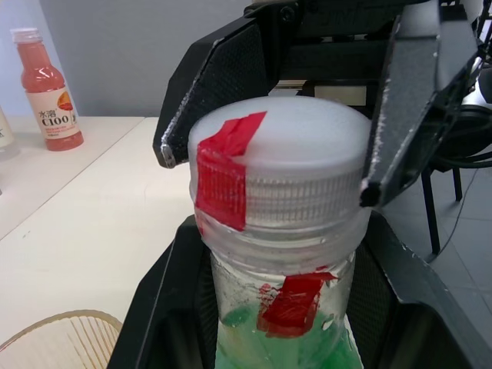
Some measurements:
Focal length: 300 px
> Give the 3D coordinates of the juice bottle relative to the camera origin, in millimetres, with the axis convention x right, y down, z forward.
(-330, -165, 487)
